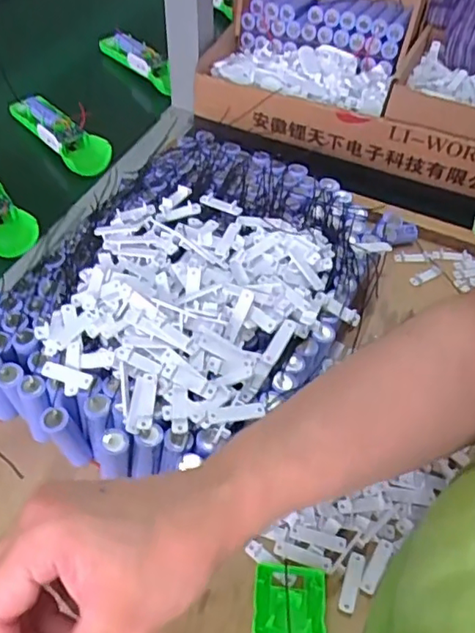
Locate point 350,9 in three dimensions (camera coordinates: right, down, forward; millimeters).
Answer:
(133, -362, 709)

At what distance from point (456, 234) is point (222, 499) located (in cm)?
43.4

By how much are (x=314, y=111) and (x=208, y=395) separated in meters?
0.383

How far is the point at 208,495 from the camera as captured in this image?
0.240m

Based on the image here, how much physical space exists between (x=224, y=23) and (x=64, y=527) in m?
0.924

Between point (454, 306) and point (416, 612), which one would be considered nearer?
point (416, 612)

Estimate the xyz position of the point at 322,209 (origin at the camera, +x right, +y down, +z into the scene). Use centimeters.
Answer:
(7.4, -9.3, 51.1)

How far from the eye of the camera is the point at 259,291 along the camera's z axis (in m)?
0.411

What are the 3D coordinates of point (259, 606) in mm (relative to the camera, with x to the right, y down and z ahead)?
(13, 174, 341)

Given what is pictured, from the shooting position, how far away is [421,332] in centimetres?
31.2

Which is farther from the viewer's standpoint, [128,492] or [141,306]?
[141,306]

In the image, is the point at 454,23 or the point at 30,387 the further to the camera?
the point at 454,23

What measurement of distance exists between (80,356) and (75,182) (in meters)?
0.372

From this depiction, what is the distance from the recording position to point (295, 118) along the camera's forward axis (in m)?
0.634

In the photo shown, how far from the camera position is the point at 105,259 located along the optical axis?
45.1 cm

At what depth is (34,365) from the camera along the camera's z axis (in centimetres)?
38.8

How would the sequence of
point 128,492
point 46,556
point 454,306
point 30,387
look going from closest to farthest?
point 46,556, point 128,492, point 454,306, point 30,387

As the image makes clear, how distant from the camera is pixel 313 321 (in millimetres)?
401

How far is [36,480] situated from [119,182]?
268 mm

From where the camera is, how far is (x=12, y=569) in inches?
8.32

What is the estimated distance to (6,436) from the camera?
16.73 inches

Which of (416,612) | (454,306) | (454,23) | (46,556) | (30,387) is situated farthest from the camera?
(454,23)

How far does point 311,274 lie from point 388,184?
0.258 metres
